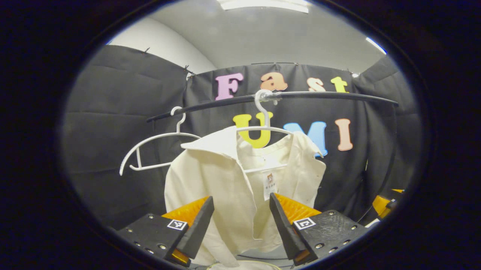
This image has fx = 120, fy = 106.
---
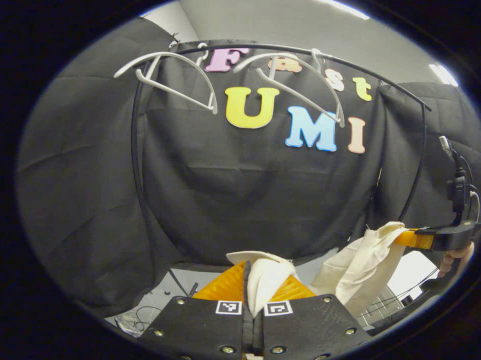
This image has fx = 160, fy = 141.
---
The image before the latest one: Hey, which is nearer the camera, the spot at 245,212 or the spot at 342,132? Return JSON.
{"result": "spot at 245,212"}
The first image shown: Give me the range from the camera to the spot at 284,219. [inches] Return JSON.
{"result_in": 3.0}
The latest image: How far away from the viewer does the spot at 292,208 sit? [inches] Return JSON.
{"result_in": 32.6}
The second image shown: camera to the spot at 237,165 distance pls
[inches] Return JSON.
{"result_in": 29.6}
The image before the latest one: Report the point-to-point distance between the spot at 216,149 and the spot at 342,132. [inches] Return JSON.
{"result_in": 42.2}
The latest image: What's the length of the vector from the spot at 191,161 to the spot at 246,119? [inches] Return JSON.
{"result_in": 13.2}
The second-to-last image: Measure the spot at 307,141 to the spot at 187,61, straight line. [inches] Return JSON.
{"result_in": 89.9}
